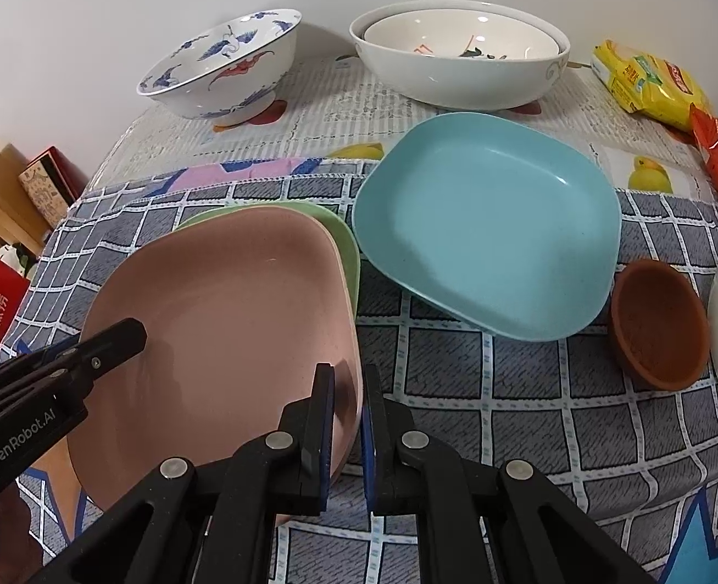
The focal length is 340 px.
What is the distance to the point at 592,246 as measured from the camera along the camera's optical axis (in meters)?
0.16

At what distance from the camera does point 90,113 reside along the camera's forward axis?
38.9 cm

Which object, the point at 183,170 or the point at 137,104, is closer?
the point at 183,170

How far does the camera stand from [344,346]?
0.385 feet

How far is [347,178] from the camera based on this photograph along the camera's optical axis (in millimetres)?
216

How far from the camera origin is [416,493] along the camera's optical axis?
0.07 meters

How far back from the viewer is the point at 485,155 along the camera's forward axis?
20.3cm

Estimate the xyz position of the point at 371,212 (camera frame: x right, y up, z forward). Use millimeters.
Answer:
(7, 44, 183)

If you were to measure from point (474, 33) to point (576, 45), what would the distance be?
14.8 centimetres

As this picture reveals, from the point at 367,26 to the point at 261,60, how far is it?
0.11m

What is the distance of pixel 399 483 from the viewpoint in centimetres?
6.9

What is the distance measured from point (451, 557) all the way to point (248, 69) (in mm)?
311

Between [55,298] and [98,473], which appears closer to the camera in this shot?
[98,473]

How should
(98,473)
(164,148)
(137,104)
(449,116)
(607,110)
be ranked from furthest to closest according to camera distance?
(137,104) > (164,148) > (607,110) > (449,116) > (98,473)

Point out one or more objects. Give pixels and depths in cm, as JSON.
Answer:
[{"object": "blue rounded-square plate", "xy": [486, 221], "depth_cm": 18.8}]

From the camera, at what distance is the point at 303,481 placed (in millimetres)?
68

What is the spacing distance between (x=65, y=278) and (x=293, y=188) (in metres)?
0.24

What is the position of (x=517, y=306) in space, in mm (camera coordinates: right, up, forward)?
(82, -7, 162)
